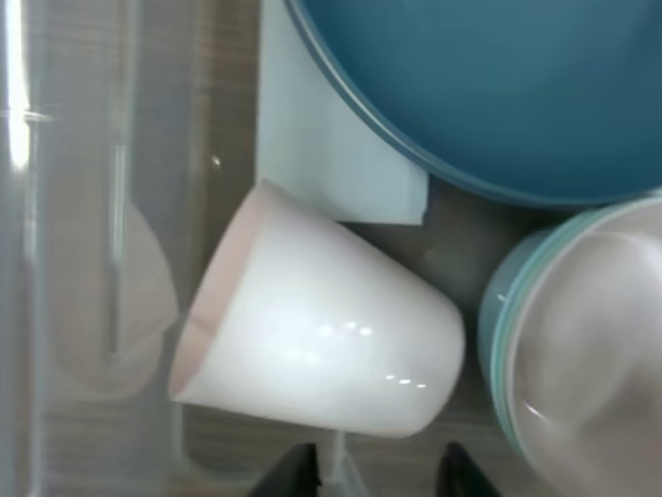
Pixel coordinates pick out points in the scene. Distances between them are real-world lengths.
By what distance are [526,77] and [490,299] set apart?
9.0 centimetres

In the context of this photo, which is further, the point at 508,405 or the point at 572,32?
the point at 572,32

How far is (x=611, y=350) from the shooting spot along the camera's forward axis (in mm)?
238

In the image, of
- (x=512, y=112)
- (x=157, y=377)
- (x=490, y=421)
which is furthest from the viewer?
(x=490, y=421)

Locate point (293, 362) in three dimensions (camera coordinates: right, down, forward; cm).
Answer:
(-1.1, 3.5, 17.5)

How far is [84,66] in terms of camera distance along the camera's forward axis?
0.226m

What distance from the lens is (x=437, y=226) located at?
24.8 centimetres

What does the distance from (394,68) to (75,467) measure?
20.4 cm

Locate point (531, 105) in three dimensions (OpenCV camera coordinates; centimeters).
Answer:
(7.8, -5.5, 21.9)

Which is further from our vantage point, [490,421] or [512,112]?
[490,421]

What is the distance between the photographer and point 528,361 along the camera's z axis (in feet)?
0.774

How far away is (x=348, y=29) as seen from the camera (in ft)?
0.662

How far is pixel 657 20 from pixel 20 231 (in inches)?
10.20

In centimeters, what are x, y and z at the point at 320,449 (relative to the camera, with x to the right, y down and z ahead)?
(-0.4, 8.9, 25.4)

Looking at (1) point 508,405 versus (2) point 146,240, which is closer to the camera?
(1) point 508,405

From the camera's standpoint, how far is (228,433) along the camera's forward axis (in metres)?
0.248

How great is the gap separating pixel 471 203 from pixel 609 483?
127mm

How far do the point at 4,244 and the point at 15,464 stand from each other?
89mm

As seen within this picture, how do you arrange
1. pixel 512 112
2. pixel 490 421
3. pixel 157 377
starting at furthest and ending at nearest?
pixel 490 421 → pixel 157 377 → pixel 512 112

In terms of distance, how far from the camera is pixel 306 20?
16.8 centimetres

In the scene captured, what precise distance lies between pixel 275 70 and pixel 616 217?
5.58 inches

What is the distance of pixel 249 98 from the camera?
9.21 inches

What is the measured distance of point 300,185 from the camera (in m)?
0.239
